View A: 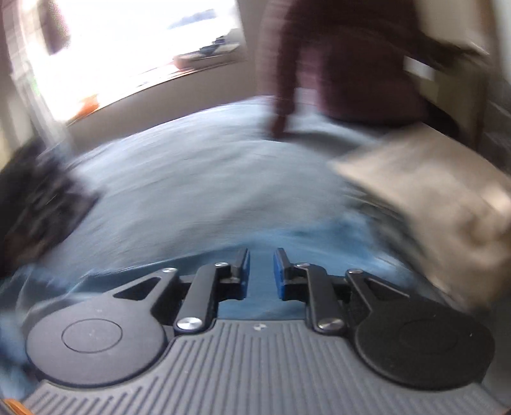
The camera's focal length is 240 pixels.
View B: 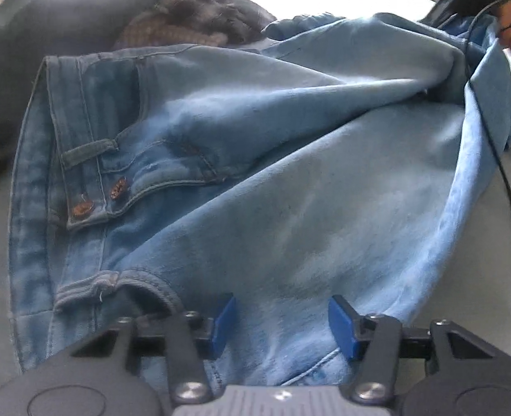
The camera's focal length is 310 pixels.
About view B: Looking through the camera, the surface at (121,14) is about 32 cm away.
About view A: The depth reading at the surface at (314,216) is 33 cm.
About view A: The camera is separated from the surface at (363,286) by 8 cm.
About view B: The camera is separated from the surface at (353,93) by 23 cm.
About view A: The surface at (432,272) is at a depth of 19 cm.
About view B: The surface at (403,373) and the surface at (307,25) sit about 41 cm from each other.
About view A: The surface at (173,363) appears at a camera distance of 4 cm.
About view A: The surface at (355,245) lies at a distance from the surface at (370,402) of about 26 cm.
